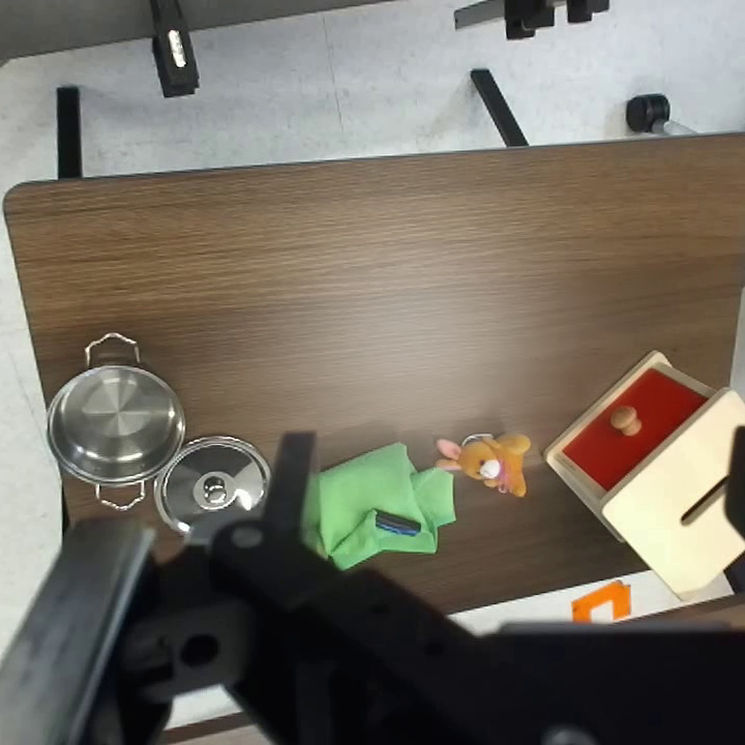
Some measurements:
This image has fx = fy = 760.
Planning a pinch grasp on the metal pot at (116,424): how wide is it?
To grasp the metal pot at (116,424), the gripper must open about 99 mm.
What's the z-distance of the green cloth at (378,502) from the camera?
By my estimate, the green cloth at (378,502) is 661 mm from the camera.
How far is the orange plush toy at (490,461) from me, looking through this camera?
Seen from the camera, the orange plush toy at (490,461) lies at a depth of 677 mm.
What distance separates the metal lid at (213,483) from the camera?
The depth of the metal lid at (213,483) is 645 mm.
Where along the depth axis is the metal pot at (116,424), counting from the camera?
The distance between the lens and the metal pot at (116,424) is 608 mm.
